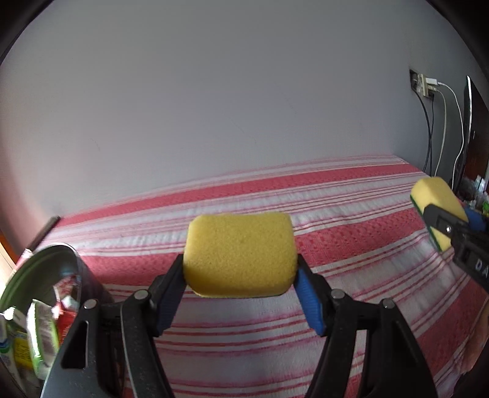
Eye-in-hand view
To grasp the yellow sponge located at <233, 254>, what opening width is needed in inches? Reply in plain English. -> 2.5 inches wide.
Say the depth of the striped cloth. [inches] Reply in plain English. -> Estimated at 7.8 inches.
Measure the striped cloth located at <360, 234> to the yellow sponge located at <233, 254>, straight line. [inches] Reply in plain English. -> It comes to 7.2 inches.
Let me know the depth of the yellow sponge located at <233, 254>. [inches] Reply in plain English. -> 4.0 inches, roughly.
